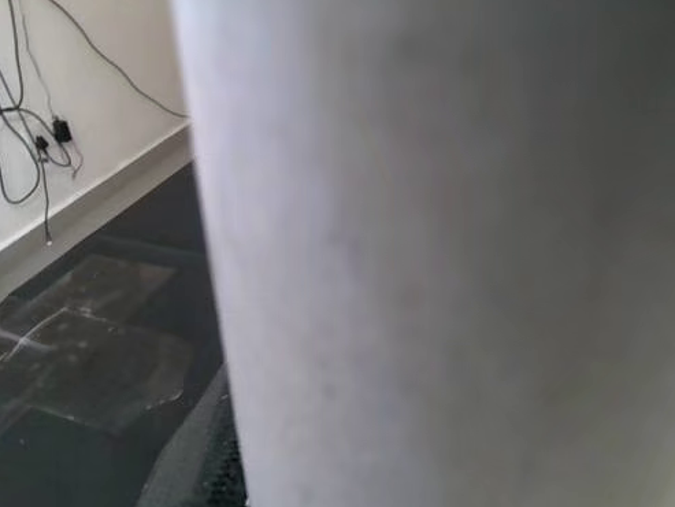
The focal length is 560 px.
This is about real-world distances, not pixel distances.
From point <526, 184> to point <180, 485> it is 2.1 inches.
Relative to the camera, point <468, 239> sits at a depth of 1.8 inches.
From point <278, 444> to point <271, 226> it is 1.0 inches.
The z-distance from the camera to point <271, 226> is 2.0 inches.
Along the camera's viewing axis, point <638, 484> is 2.2 inches out.
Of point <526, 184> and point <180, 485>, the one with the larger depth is point <180, 485>.
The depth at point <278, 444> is 2.4 inches.
